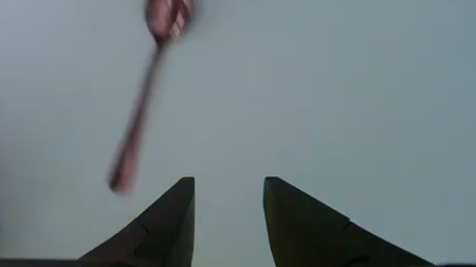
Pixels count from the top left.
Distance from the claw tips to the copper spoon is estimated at 17.4 centimetres.
